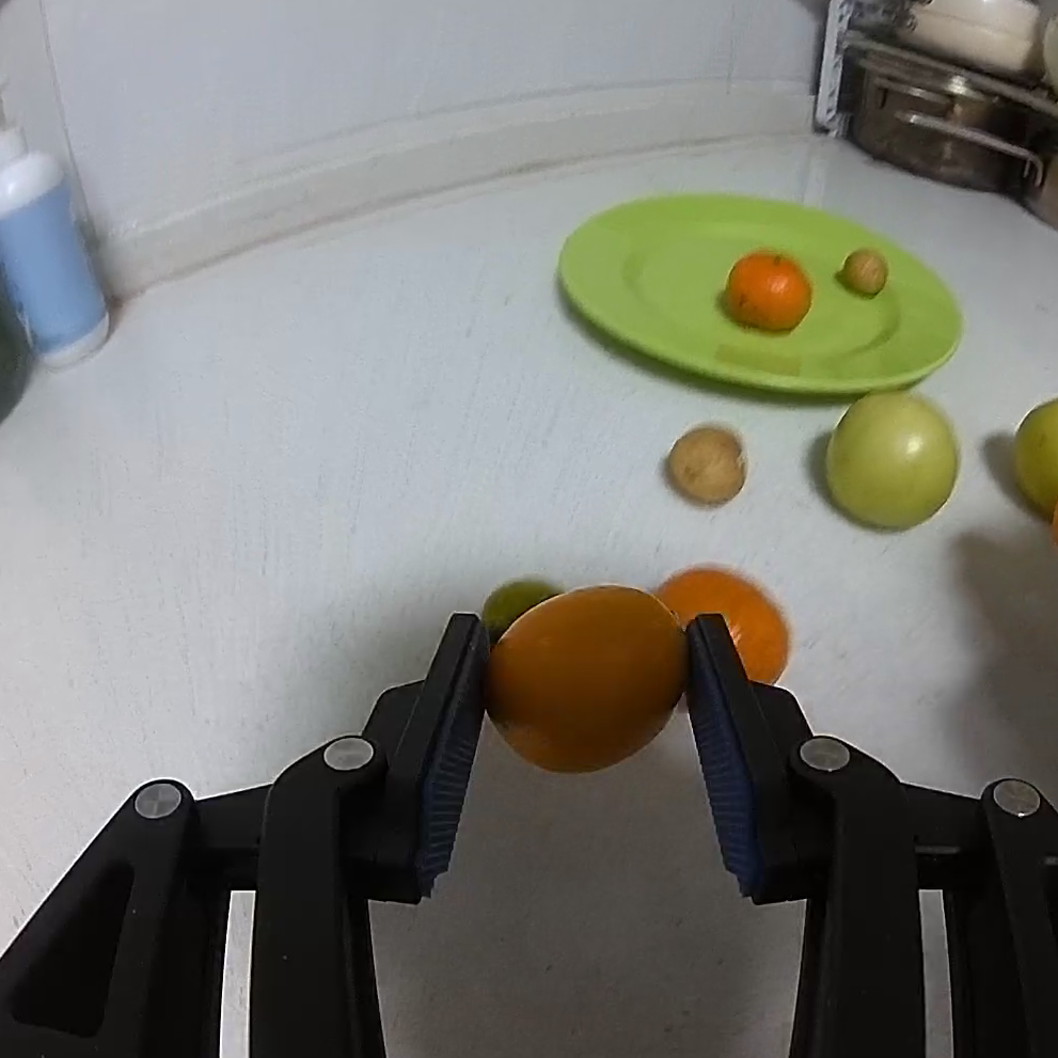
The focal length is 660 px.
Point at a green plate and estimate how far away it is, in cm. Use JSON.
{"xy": [643, 271], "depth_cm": 35.3}
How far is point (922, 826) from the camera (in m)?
0.065
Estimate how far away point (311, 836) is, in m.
0.060
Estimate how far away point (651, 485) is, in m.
0.243
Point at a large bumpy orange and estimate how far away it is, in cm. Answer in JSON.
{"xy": [690, 595], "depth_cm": 16.4}
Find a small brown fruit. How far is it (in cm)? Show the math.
Pixel: (708, 464)
Endpoints: (699, 426), (713, 505)
Span in pixels = √((713 − 699)² + (505 − 426)²) = 80 px
Actual span ≈ 2.8 cm
Distance from the camera = focal length × actual span ÷ span in pixels = 660 × 2.8 ÷ 80 = 23.1 cm
